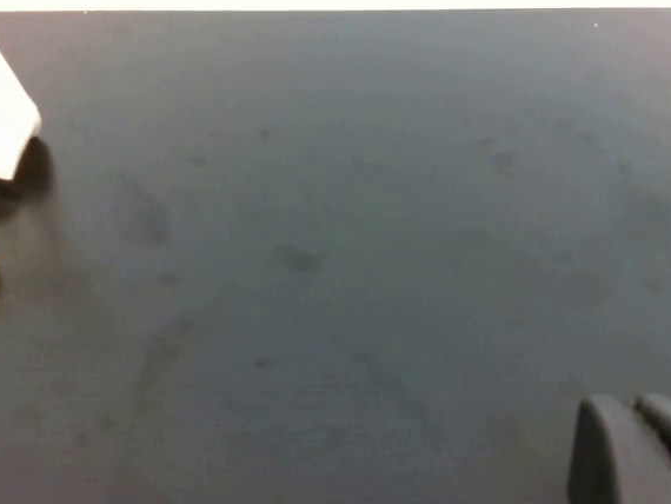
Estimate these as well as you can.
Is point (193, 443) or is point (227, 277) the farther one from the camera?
point (227, 277)

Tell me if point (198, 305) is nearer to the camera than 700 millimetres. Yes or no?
yes

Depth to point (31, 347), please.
around 266 millimetres

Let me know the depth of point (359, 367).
around 264 millimetres

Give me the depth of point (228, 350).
around 269 millimetres

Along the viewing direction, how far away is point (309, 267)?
around 299 millimetres

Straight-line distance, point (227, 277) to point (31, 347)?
around 78 millimetres

